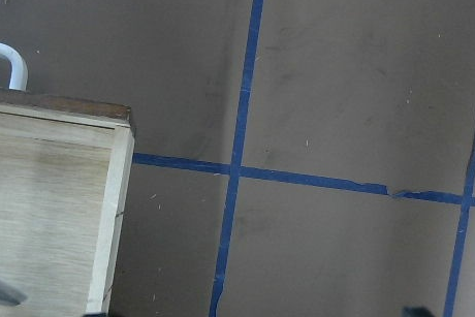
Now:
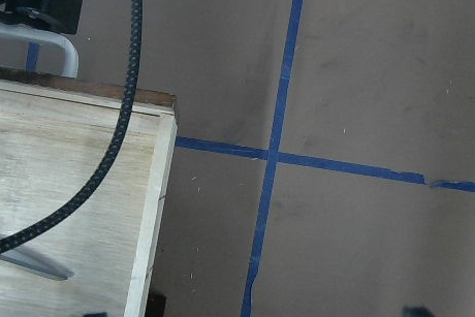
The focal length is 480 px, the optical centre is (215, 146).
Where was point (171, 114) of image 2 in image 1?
[127, 126]
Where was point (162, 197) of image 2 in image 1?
[119, 214]
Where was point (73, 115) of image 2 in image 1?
[23, 130]
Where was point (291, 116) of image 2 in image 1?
[254, 128]
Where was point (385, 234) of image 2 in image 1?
[350, 246]
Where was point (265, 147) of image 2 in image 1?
[227, 161]
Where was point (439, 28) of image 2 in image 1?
[397, 39]
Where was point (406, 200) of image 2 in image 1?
[370, 211]
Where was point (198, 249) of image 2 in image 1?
[161, 267]
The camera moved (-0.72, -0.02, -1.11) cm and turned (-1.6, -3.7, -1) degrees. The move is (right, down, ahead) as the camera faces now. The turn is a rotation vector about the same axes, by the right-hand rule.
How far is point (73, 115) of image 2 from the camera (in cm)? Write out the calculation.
In image 1: (23, 130)
Lens distortion: small
Corrected for the turn = (23, 130) rotated by (1.6, 3.7, 1) degrees = (58, 114)
Parallax in x = 58 - 73 = -15 px
Pixels from centre = 58 - 215 = -157 px
Depth = (focal length · move right - pixels from centre · move ahead) / parallax = (480 · (-0.72) - (-157) · (-1.11)) / (-15) = (-345.6 - 174.27) / (-15) = -519.87 / (-15) = 34.7 cm
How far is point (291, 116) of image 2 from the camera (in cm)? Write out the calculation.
In image 1: (254, 128)
Lens distortion: small
Corrected for the turn = (254, 128) rotated by (1.6, 3.7, 1) degrees = (286, 115)
Parallax in x = 286 - 291 = -5 px, too small to triangulate
Estimated depth ≈ 46.2 cm
